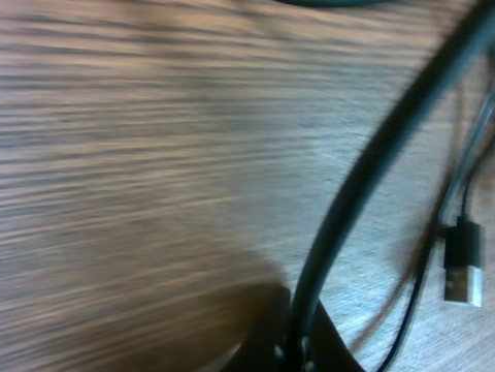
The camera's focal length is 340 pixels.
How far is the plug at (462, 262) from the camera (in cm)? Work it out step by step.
True size: about 3.4 cm
Endpoints: (462, 302), (464, 216)
Apparent size = sqrt((464 - 462)^2 + (302 - 216)^2) = 86 px
Depth = focal length * true size / apparent size = 340 * 3.4 / 86 = 13.4 cm
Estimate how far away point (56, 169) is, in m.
0.070
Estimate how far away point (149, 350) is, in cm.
8.2
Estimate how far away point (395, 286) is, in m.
0.123
